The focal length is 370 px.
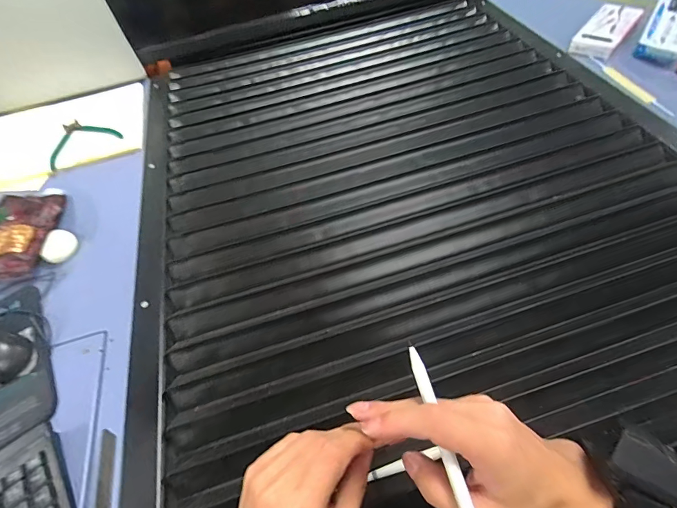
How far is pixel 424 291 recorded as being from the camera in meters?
0.48

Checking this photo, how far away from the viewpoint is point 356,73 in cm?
76.7

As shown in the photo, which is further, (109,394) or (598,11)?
(598,11)

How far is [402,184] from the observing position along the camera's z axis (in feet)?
1.85

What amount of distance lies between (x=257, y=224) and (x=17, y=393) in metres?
0.33

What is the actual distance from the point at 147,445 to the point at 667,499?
1.348 feet

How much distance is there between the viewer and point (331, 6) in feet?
2.63

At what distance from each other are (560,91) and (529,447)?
0.60 meters

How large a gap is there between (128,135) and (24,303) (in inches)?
13.40

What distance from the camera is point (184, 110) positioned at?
73.5cm

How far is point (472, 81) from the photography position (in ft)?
2.23

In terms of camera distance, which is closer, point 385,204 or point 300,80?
point 385,204

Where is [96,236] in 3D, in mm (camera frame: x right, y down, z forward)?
(-364, -28, 568)

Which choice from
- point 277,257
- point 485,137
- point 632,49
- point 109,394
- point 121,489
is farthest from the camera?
point 632,49

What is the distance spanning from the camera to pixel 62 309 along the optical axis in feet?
1.56

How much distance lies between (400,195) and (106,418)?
17.72 inches

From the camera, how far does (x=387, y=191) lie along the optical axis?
560mm

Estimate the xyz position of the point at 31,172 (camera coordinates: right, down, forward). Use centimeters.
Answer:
(-52.3, -14.0, 64.3)

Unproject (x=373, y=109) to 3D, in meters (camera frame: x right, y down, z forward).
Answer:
(0.065, -0.267, 0.682)

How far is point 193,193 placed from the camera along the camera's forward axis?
58.7cm

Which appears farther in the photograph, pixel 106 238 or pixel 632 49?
pixel 632 49

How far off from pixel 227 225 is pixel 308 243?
129 millimetres

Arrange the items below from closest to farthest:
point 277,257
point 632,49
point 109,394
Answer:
1. point 109,394
2. point 277,257
3. point 632,49
